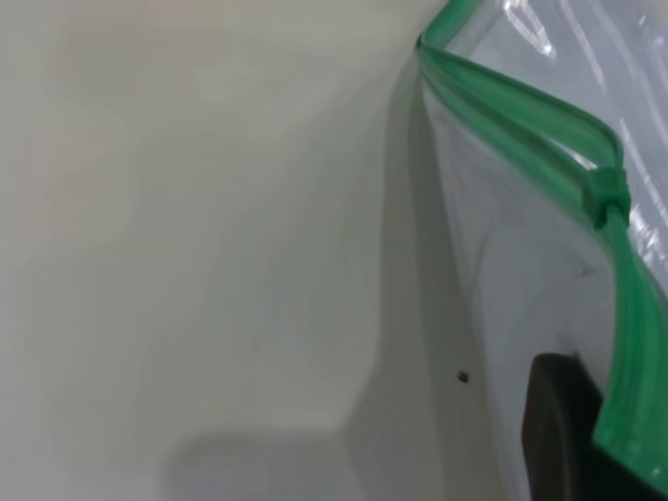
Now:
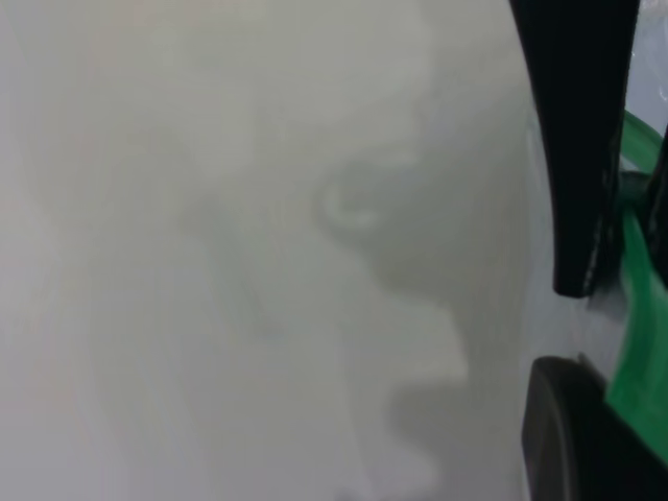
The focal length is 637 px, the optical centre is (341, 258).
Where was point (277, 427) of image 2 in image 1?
[65, 234]
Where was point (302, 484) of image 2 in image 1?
[79, 306]
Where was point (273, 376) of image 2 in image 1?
[78, 174]
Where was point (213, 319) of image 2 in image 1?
[15, 91]
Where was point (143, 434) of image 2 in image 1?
out of view
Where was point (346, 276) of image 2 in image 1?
[203, 87]
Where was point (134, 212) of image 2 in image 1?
out of view
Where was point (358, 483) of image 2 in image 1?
[155, 317]
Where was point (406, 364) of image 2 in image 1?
[251, 198]
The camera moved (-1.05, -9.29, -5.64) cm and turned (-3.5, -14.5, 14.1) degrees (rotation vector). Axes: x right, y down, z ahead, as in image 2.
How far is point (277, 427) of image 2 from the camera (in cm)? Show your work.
Match in image 1: (65, 234)
Lens distortion: small
Without the rotation = (65, 234) rotated by (3.5, 14.5, -14.1) degrees = (237, 243)
Disparity in y = 243 - 427 = -184 px
Pixels from centre = 243 - 258 = -15 px
Depth = (focal length × move down - pixels from centre × move ahead) / disparity = (637 × (-9.29) - (-15) × (-5.64)) / (-184) = (-5917.73 - 84.6) / (-184) = -6002.33 / (-184) = 32.6 cm
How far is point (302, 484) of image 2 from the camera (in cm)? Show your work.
Match in image 1: (79, 306)
Lens distortion: small
Without the rotation = (79, 306) rotated by (3.5, 14.5, -14.1) degrees = (266, 304)
Disparity in y = 304 - 484 = -180 px
Pixels from centre = 304 - 258 = 46 px
Depth = (focal length × move down - pixels from centre × move ahead) / disparity = (637 × (-9.29) - 46 × (-5.64)) / (-180) = (-5917.73 - (-259.44)) / (-180) = -5658.29 / (-180) = 31.4 cm
